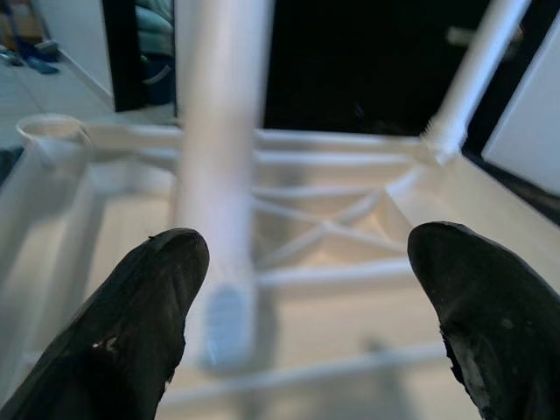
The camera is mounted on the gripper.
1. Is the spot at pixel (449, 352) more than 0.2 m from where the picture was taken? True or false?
false
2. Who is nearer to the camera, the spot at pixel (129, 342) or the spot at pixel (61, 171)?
That would be the spot at pixel (129, 342).
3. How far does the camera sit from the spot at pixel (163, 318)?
Roughly 0.07 m.
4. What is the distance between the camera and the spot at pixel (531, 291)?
0.06 m, roughly.
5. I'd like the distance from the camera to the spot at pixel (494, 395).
Roughly 0.07 m from the viewpoint.
